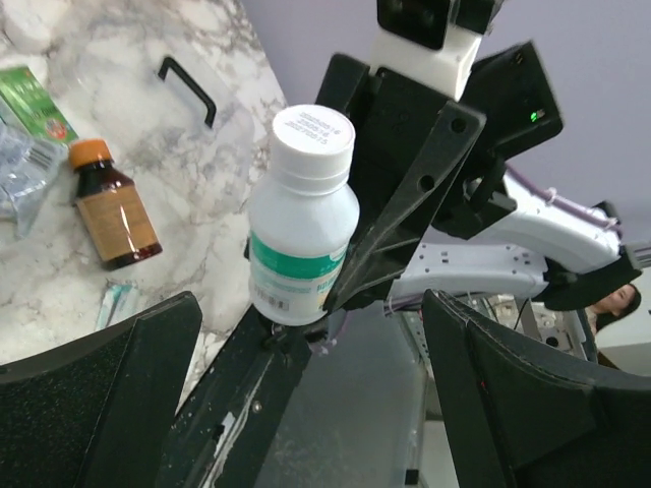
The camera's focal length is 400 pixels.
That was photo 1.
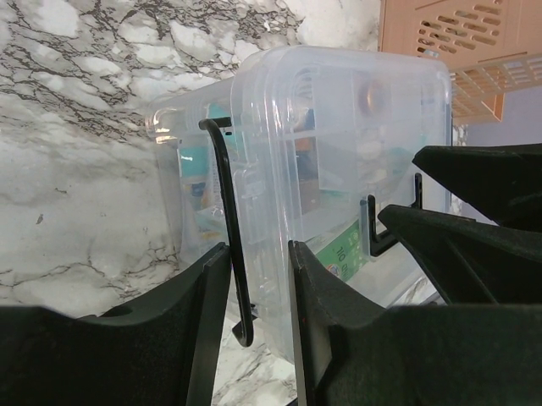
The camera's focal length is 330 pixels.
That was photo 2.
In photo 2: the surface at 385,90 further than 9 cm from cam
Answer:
yep
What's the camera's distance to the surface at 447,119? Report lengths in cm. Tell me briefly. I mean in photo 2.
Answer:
It's roughly 27.6 cm from the lens.
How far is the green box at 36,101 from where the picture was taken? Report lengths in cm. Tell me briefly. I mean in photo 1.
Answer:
Close to 28.0 cm.
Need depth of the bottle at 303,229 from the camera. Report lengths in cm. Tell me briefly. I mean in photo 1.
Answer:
Looks like 14.7 cm.
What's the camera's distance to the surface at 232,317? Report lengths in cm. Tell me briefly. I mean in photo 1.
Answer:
Around 44.2 cm.
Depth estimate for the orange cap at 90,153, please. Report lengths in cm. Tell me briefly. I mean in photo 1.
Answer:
Around 29.8 cm.
